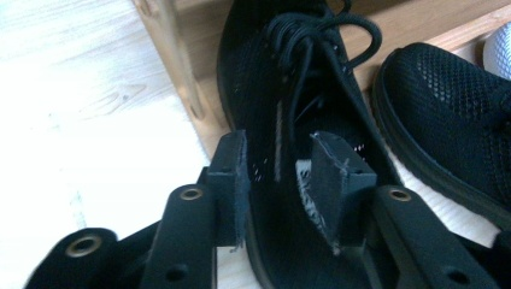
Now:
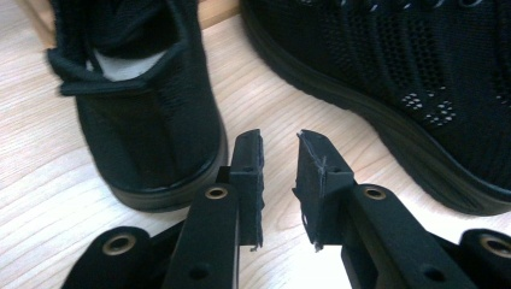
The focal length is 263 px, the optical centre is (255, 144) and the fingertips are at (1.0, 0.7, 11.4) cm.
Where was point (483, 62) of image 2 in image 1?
out of view
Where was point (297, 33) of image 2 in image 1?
[445, 141]
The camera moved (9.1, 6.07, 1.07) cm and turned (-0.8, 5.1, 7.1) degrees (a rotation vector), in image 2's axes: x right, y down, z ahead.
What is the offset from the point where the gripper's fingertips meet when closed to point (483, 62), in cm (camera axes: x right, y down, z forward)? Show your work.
Same point in image 1: out of view, so can't triangulate
Depth ≈ 13.3 cm
Right of the camera ≈ 11.7 cm
Down from the camera ≈ -4.3 cm
From the fingertips = (right, down, depth) − fingertips = (11.7, -4.3, 13.3) − (1.0, 0.7, 11.4) = (10.7, -5.0, 1.9) cm
Would the fingertips close on that exact spot? no
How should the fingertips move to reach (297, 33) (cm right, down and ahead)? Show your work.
Same point in image 1: (445, 141)
Lens distortion: small
Corrected for the turn = (445, 141) rotated by (0.8, -5.1, -7.1) degrees = (410, 117)
Parallax in x = 410 − 297 = 113 px
Pixels from centre = 410 − 255 = 155 px
Depth = (focal length × move right − pixels from centre × move ahead) ÷ parallax = (263 × 9.1 − 155 × 1.07) ÷ 113 = (2393.3 − 165.85) ÷ 113 = 2227.45 ÷ 113 = 19.7 cm
Right of the camera = (x − centre x) × depth ÷ focal length = (297 − 255) × 19.7 ÷ 263 = 3.1 cm
Down from the camera = (y − centre y) × depth ÷ focal length = (33 − 144) × 19.7 ÷ 263 = -8.3 cm
From the fingertips = (right, down, depth) − fingertips = (3.1, -8.3, 19.7) − (1.0, 0.7, 11.4) = (2.1, -9.0, 8.3) cm
Would the fingertips close on that exact spot? no
